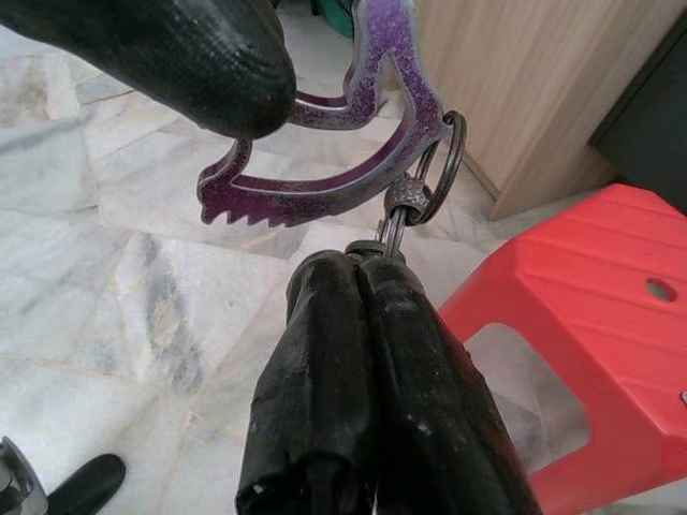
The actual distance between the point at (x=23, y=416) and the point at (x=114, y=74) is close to 87.3 cm.
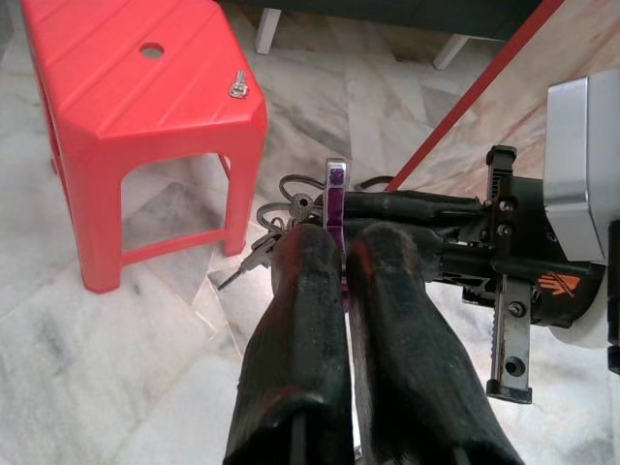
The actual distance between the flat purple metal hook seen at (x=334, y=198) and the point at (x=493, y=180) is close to 8.8 cm.
